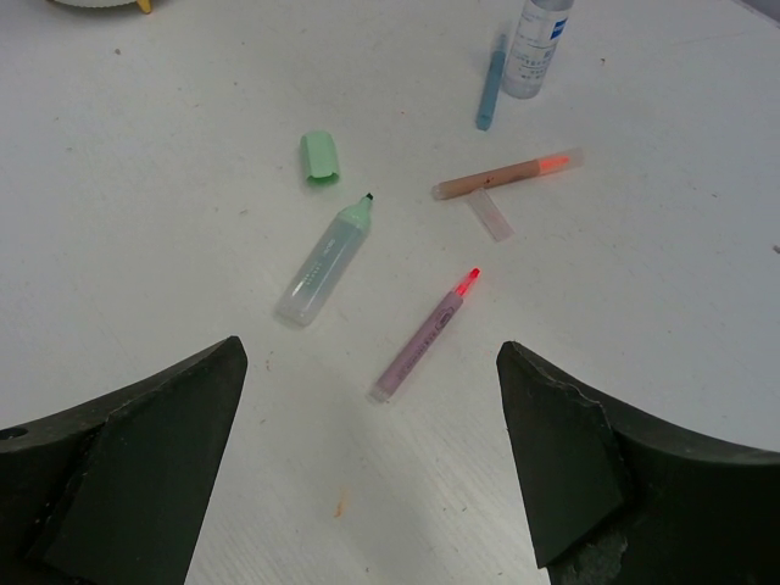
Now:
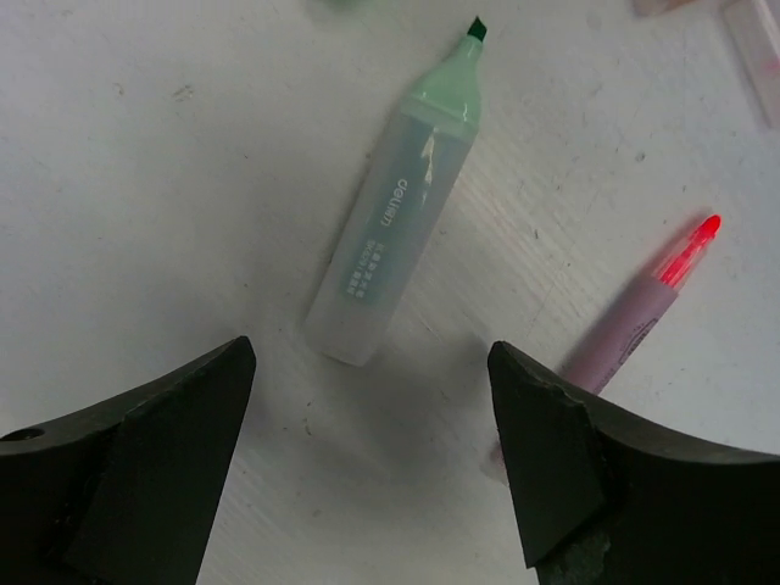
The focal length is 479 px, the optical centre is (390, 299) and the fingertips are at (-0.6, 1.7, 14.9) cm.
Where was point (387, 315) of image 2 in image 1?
[320, 301]
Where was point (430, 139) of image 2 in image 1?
[348, 228]
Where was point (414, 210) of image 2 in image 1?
[338, 253]
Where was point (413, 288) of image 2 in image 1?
[335, 296]
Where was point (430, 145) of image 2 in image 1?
[348, 230]
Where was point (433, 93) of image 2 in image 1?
[350, 212]
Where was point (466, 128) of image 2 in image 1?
[364, 227]
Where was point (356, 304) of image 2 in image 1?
[306, 288]
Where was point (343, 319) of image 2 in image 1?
[298, 298]
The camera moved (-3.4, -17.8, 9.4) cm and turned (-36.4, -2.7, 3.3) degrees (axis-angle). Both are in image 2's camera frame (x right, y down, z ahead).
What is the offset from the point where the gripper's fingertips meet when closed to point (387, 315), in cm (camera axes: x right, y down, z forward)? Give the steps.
In image 1: (320, 301)
Lens distortion: small
Corrected for the turn = (320, 301) rotated by (36.4, 2.7, -3.3) degrees = (320, -45)
Parallax in y = -45 - 315 = -360 px
Pixels from centre = -45 - 299 = -344 px
Depth = (focal length * move down - pixels from centre * move ahead) / parallax = (479 * (-17.8) - (-344) * 9.4) / (-360) = (-8526.2 - (-3233.6)) / (-360) = -5292.6 / (-360) = 14.7 cm
Right of the camera = (x - centre x) * depth / focal length = (387 - 390) * 14.7 / 479 = -0.1 cm
Down from the camera = (y - centre y) * depth / focal length = (315 - 299) * 14.7 / 479 = 0.5 cm
Offset = (right, down, depth) - fingertips = (-0.1, 0.5, 14.7) - (-0.6, 1.7, 14.9) = (0.5, -1.2, -0.2) cm
If I closed now, would that point be between the fingertips? maybe
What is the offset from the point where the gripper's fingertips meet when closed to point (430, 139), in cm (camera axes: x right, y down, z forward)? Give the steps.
In image 1: (348, 228)
Lens distortion: small
Corrected for the turn = (348, 228) rotated by (36.4, 2.7, -3.3) degrees = (343, -172)
Parallax in y = -172 - 139 = -311 px
Pixels from centre = -172 - 299 = -471 px
Depth = (focal length * move down - pixels from centre * move ahead) / parallax = (479 * (-17.8) - (-471) * 9.4) / (-311) = (-8526.2 - (-4427.4)) / (-311) = -4098.8 / (-311) = 13.2 cm
Right of the camera = (x - centre x) * depth / focal length = (430 - 390) * 13.2 / 479 = 1.1 cm
Down from the camera = (y - centre y) * depth / focal length = (139 - 299) * 13.2 / 479 = -4.4 cm
Offset = (right, down, depth) - fingertips = (1.1, -4.4, 13.2) - (-0.6, 1.7, 14.9) = (1.7, -6.1, -1.7) cm
If I closed now, would that point be between the fingertips? no
